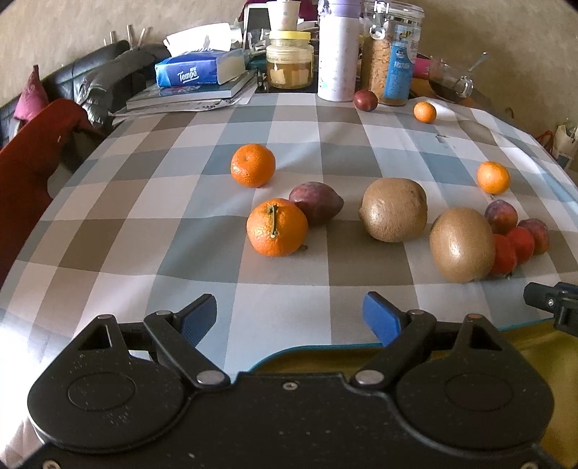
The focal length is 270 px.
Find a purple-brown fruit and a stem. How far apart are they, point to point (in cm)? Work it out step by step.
Purple-brown fruit: pixel (318, 201), depth ≈ 20.0 cm
Stem: pixel (271, 209), depth ≈ 18.2 cm
Gap across the image ≈ 3.4 cm
Depth gap = 20.0 − 18.2 = 1.8 cm
Distance = √(gap across the image² + depth gap²) = √(3.4² + 1.8²) = 3.8 cm
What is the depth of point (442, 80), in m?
0.379
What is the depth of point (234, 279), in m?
0.186
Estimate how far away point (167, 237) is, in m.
0.212
